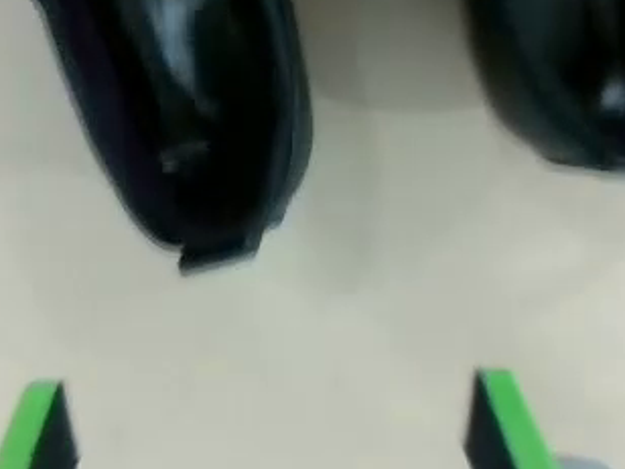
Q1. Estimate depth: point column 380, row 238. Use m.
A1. Roughly 0.323 meters.

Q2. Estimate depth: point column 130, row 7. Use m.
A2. Roughly 0.177 meters.

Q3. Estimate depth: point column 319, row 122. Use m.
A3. Roughly 0.294 meters.

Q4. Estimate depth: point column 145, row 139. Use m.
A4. Roughly 0.204 meters.

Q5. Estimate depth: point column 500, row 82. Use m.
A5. Roughly 0.214 meters.

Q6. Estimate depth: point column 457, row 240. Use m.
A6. Roughly 0.324 meters.

